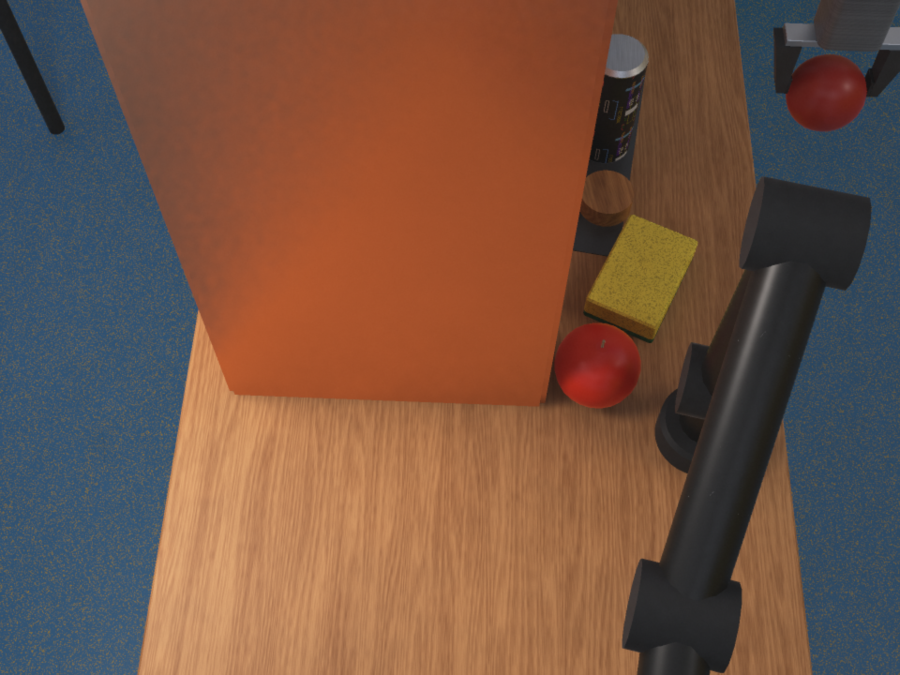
Q1. Tell me which of the sponge @ <640, 277> and pixel <391, 671> sits nearer to the lens.
A1. Pixel <391, 671>.

Q2. Tell me which of the can @ <619, 98> and pixel <873, 104> sits nearer to the lens.
A2. The can @ <619, 98>.

Q3. Tell me which of pixel <847, 370> and pixel <775, 445> sits nearer to the lens.
A3. Pixel <775, 445>.

Q4. Tell me which of the cylinder @ <607, 198> and pixel <201, 259> sits nearer to the lens.
A4. Pixel <201, 259>.

Q5. I'd like the distance from the camera to pixel <711, 382>. (Unit: cm)
A5. ~86.2cm.

Q6. How long would a straight line from pixel <847, 370> to the sponge @ <640, 277> be? (Unit: cm)
A6. ~89.0cm.

